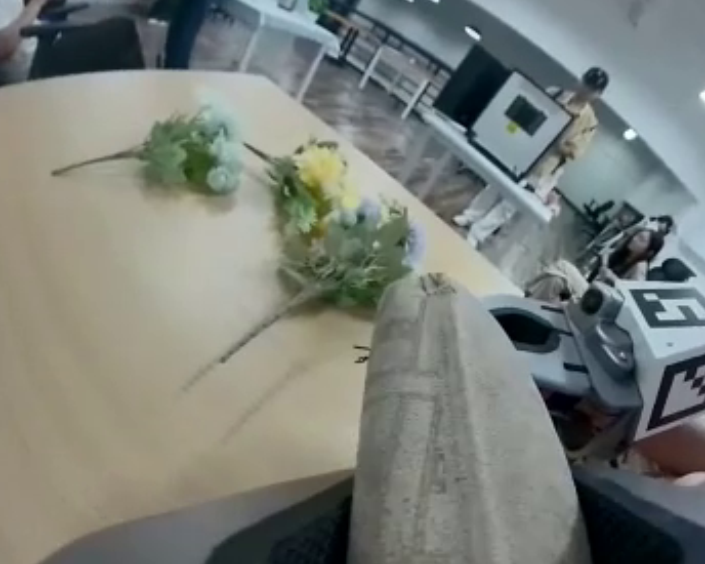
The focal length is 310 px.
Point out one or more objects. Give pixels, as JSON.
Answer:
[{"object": "glasses case", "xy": [464, 558]}]

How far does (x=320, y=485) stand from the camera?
0.306ft

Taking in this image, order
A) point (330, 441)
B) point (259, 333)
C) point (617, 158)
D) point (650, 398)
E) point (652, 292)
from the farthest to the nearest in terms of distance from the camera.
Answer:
point (617, 158), point (259, 333), point (330, 441), point (652, 292), point (650, 398)

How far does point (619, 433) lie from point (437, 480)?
13.2 centimetres

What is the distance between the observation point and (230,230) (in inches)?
17.16

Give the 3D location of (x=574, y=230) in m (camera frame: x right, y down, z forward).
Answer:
(3.439, -0.930, 4.069)

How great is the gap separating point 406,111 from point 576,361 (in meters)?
5.204

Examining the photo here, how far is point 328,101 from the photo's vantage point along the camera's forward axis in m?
3.729

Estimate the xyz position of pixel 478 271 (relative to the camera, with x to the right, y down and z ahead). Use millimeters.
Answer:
(269, -27, 639)

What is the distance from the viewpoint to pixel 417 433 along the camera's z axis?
75mm

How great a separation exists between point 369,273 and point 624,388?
0.307 m

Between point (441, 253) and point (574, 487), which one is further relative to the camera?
point (441, 253)

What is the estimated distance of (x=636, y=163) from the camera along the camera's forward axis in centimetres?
312.1

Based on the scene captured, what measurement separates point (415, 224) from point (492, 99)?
5.064ft

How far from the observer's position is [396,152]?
3498 millimetres

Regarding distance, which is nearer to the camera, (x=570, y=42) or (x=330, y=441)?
(x=330, y=441)

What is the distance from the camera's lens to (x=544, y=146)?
1.373m

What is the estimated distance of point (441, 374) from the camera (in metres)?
0.085
